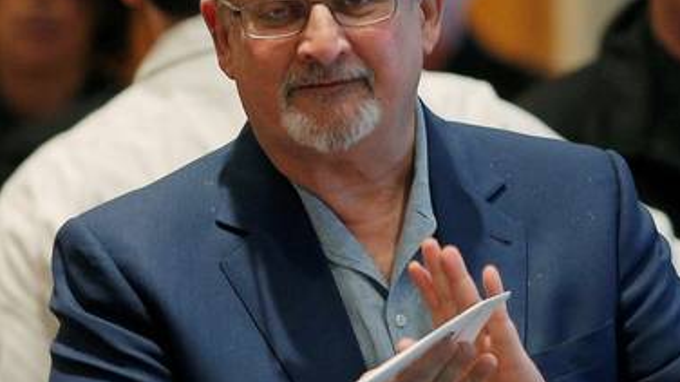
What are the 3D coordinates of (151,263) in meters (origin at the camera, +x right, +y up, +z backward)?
(-0.25, -0.09, -6.48)

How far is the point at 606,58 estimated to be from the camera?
9828mm

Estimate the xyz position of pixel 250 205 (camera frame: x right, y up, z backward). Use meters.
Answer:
(-0.12, -0.02, -6.61)

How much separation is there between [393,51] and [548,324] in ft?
1.35

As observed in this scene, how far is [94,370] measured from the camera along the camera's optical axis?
6.36m

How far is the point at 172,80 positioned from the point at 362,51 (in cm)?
141

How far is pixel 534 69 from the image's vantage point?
13150 millimetres

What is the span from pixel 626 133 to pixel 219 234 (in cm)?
288

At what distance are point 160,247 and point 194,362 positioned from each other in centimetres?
22

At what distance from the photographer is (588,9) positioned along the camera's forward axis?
49.1ft

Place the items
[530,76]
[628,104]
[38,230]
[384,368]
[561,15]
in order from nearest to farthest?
[384,368] → [38,230] → [628,104] → [530,76] → [561,15]

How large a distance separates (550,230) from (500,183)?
0.12m

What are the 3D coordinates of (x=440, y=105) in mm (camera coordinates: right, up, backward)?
(156, 132, -7767)

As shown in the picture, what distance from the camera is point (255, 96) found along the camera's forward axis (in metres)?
6.60

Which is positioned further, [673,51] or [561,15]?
[561,15]

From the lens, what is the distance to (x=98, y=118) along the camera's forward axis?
7905mm

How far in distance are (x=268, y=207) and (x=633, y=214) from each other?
0.50 metres

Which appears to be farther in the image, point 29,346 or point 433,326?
point 29,346

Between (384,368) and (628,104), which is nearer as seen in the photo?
(384,368)

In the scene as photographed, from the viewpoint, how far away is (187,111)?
7797 mm

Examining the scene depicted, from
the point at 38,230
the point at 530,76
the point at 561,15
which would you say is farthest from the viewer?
the point at 561,15

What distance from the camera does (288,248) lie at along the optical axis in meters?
6.53

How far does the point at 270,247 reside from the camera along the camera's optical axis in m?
6.54
